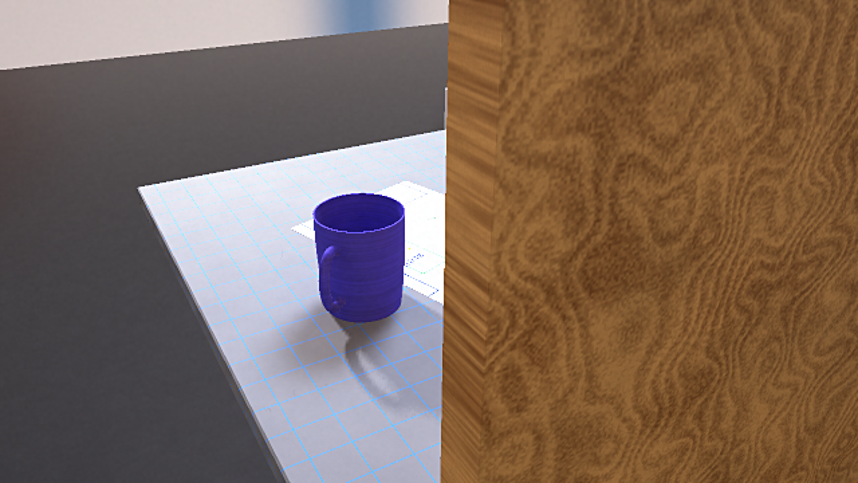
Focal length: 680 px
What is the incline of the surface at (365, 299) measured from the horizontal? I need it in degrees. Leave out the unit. 85
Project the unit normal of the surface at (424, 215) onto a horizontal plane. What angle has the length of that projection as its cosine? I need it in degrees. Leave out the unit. 90
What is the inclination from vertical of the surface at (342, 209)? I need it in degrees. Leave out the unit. 1
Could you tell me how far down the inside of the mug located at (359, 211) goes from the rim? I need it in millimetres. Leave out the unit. 102
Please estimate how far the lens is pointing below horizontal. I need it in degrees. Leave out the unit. 28
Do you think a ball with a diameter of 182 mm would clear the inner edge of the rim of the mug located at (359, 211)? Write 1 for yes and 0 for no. 0
